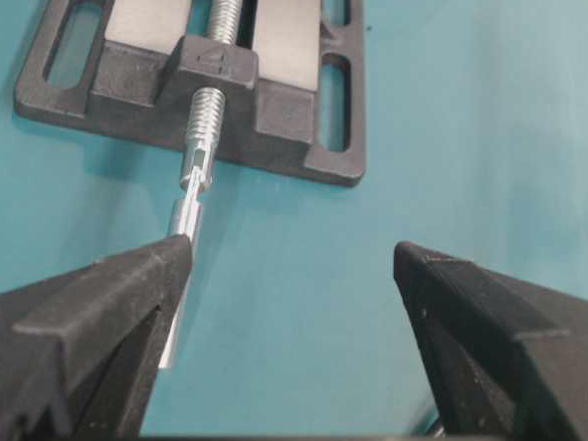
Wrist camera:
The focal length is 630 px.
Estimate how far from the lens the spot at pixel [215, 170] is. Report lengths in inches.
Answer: Roughly 11.3 in
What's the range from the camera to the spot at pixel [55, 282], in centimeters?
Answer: Roughly 11.4 cm
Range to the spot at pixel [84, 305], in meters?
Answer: Roughly 0.103 m
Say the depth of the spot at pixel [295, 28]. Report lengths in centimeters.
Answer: Roughly 31.0 cm
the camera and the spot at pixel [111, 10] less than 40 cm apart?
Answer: Yes
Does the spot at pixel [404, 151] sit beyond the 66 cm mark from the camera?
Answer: No
